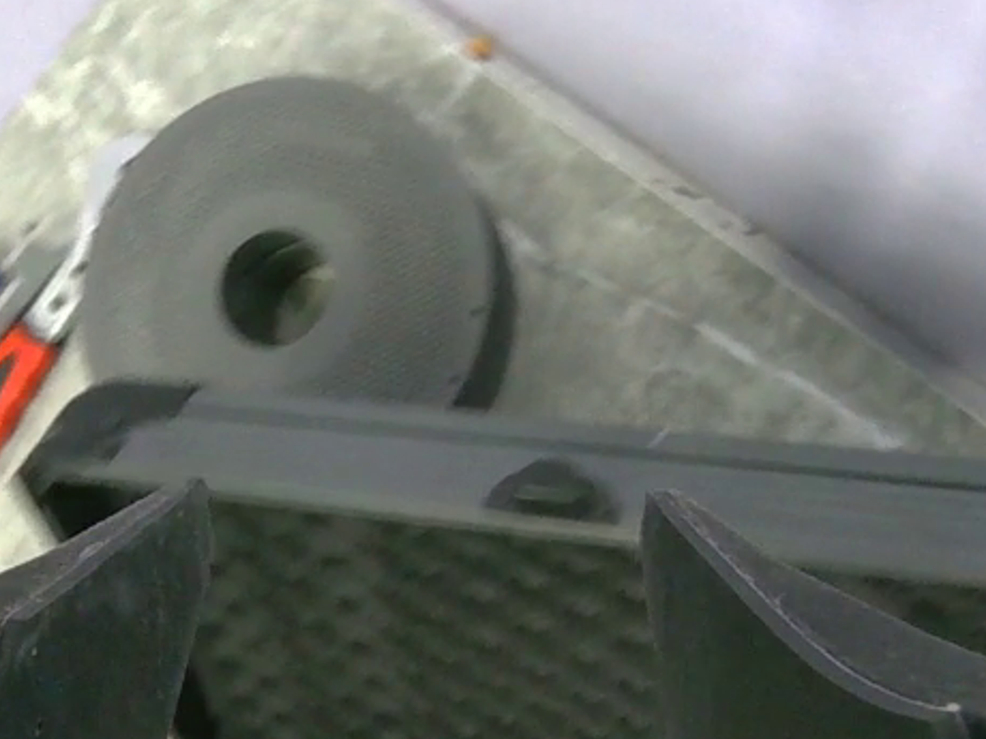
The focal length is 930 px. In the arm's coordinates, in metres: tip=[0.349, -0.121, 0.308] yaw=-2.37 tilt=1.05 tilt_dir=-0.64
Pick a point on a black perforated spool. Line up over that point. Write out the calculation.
Black perforated spool: at (290, 200)
Where the gripper would land: (530, 517)
Offset right in the picture: about -0.137 m
Offset up in the picture: about 0.146 m
Picture right, in the arm's axes = (cos(yaw), sin(yaw)) = (cos(-2.37), sin(-2.37)) = (-0.717, -0.697)
Picture up, in the arm's axes = (-sin(yaw), cos(yaw)) = (0.697, -0.717)
Move = offset right * picture right + offset up * picture up = -0.137 * (-0.717, -0.697) + 0.146 * (0.697, -0.717) = (0.200, -0.009) m
Goal = tip + move = (0.349, -0.121) + (0.200, -0.009) = (0.549, -0.130) m
Length of the move = sqrt(0.200^2 + (-0.009)^2) = 0.200 m
Lined up to begin with (within 0.02 m)? 0.200 >= 0.02, so no
